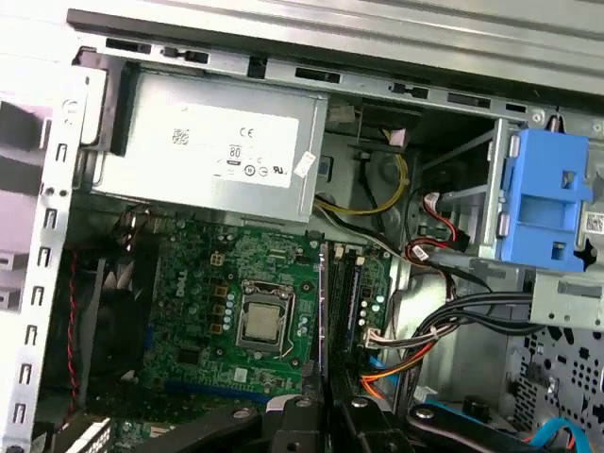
The estimated width of the CPU socket @ (265, 310) is 0.05m.
Based on the photo, the length of the silver metal box @ (217, 143) is estimated at 0.11m.
The width across the silver metal box @ (217, 143) works out to 0.08m.
The distance from the camera to the silver metal box @ (217, 143) is 0.23m.
